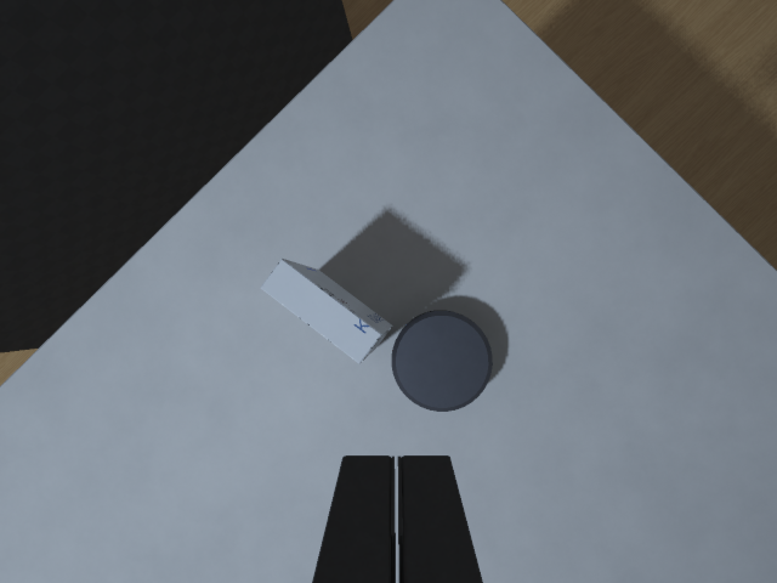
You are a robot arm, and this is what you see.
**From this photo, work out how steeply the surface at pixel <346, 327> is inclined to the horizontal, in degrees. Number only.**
0

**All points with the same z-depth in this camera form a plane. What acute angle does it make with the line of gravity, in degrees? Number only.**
86

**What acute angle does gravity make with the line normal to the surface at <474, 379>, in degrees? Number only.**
0

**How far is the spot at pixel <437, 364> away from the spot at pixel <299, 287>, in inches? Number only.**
6

